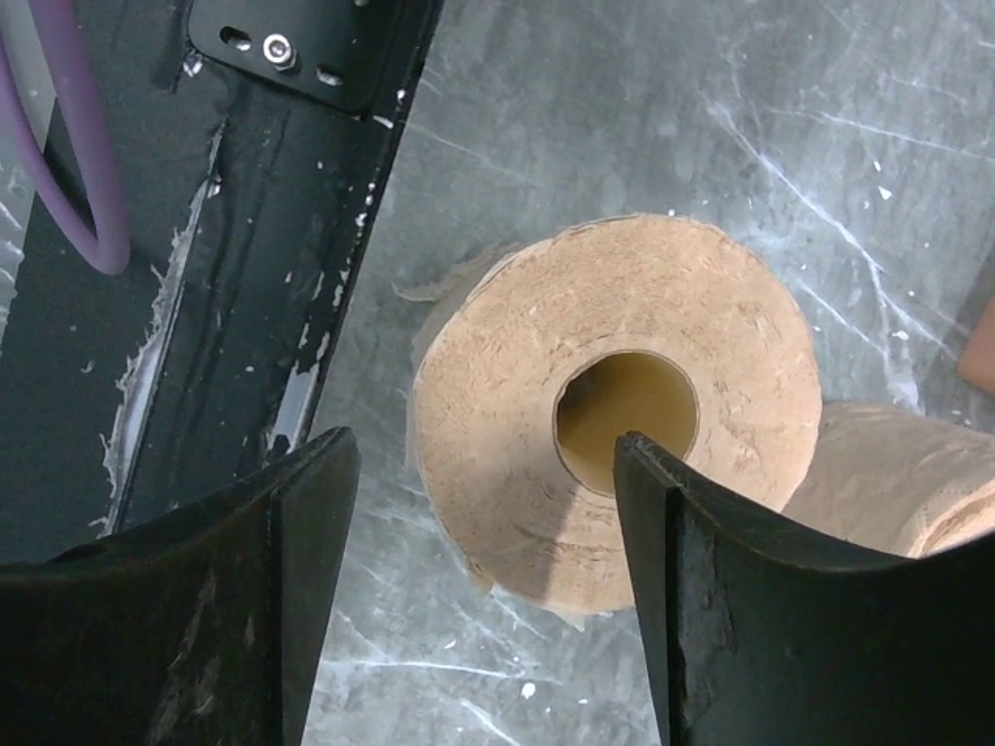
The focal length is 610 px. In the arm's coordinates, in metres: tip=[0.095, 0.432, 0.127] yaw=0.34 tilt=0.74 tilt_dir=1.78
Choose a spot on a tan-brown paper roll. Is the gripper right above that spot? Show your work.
Tan-brown paper roll: pixel (689, 341)
Where the gripper would land: (492, 426)
Offset right in the image ≈ 0.054 m
Offset up in the image ≈ 0.022 m
Image right, in the arm's axes = (cos(yaw), sin(yaw)) = (cos(0.34), sin(0.34)) = (0.943, 0.333)
Image up, in the arm's axes = (-sin(yaw), cos(yaw)) = (-0.333, 0.943)
Move = offset right × image right + offset up × image up = 0.054 × (0.943, 0.333) + 0.022 × (-0.333, 0.943) = (0.044, 0.039) m
New position = tip + move = (0.095, 0.432) + (0.044, 0.039) = (0.139, 0.471) m
Distance to move = √(0.044² + 0.039²) = 0.059 m
Lined up (within 0.02 m)? 0.059 ≥ 0.02, so no
